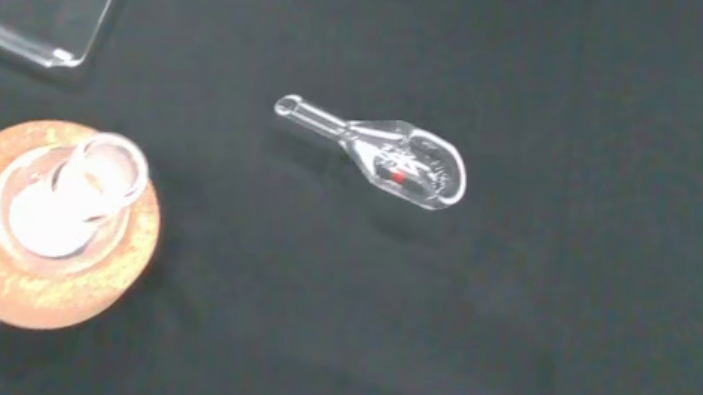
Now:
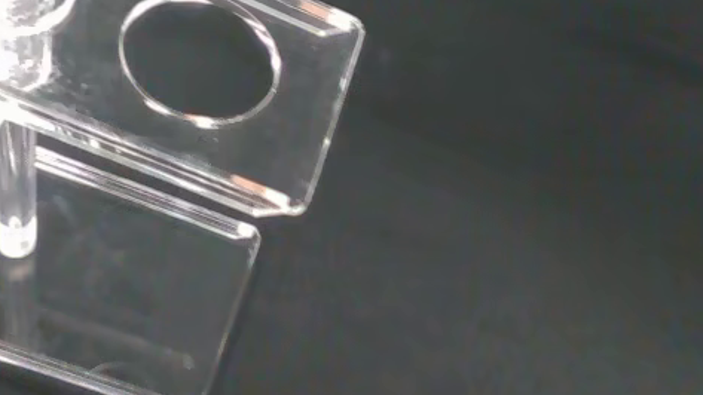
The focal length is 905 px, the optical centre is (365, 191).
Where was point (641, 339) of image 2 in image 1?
[491, 63]
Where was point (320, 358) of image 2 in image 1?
[198, 38]
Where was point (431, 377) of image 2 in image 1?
[302, 69]
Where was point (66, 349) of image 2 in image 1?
out of view
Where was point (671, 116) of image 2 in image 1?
out of view
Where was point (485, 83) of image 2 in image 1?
out of view
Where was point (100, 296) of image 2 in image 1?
out of view
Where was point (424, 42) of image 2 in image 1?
out of view
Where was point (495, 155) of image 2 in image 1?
out of view
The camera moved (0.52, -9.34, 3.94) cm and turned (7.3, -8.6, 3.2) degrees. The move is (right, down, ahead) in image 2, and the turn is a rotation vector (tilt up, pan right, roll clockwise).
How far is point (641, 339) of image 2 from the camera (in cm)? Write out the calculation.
Same point in image 1: (491, 63)
Lens distortion: small
Corrected for the turn = (491, 63) rotated by (-7.3, 8.6, -3.2) degrees = (627, 166)
Parallax in y = 166 - 339 = -173 px
Pixels from centre = 166 - 191 = -25 px
Depth = (focal length * move down - pixels from centre * move ahead) / parallax = (905 * (-9.34) - (-25) * 3.94) / (-173) = (-8452.7 - (-98.5)) / (-173) = -8354.2 / (-173) = 48.3 cm
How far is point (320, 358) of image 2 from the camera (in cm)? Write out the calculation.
Same point in image 1: (198, 38)
Lens distortion: small
Corrected for the turn = (198, 38) rotated by (-7.3, 8.6, -3.2) degrees = (332, 162)
Parallax in y = 162 - 358 = -196 px
Pixels from centre = 162 - 191 = -29 px
Depth = (focal length * move down - pixels from centre * move ahead) / parallax = (905 * (-9.34) - (-29) * 3.94) / (-196) = (-8452.7 - (-114.26)) / (-196) = -8338.44 / (-196) = 42.5 cm
